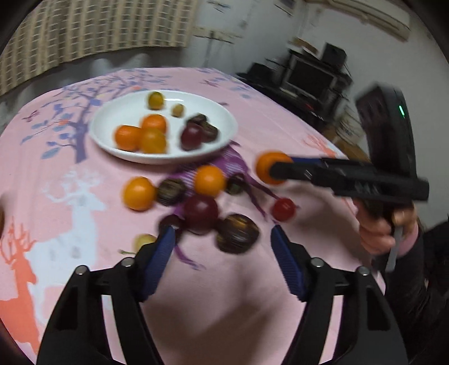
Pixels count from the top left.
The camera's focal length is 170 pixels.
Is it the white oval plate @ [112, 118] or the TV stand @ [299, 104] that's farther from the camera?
The TV stand.

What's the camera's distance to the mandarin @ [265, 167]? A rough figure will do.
17 cm.

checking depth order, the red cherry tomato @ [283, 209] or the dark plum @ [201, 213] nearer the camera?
The dark plum.

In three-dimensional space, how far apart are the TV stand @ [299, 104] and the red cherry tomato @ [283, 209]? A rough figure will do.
104 cm.

